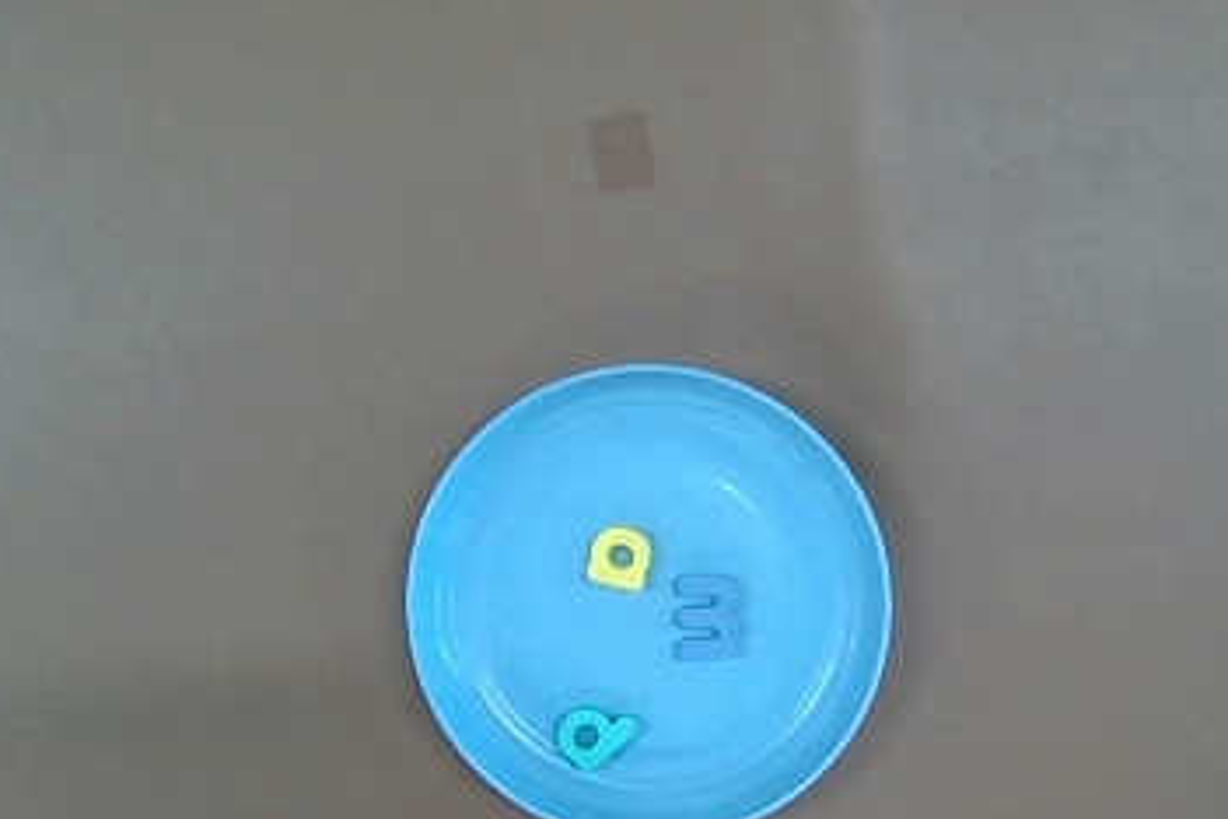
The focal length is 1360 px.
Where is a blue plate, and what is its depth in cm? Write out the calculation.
Pixel: (648, 607)
Edge pixels: (407, 603), (890, 603)
Span in pixels = 890 - 407 = 483 px
Real span ≈ 19.8 cm
Depth = focal length × real span / span in pixels = 1360 × 19.8 / 483 = 55.8 cm
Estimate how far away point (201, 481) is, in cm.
57.4
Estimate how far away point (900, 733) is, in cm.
58.3
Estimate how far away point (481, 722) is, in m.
0.572
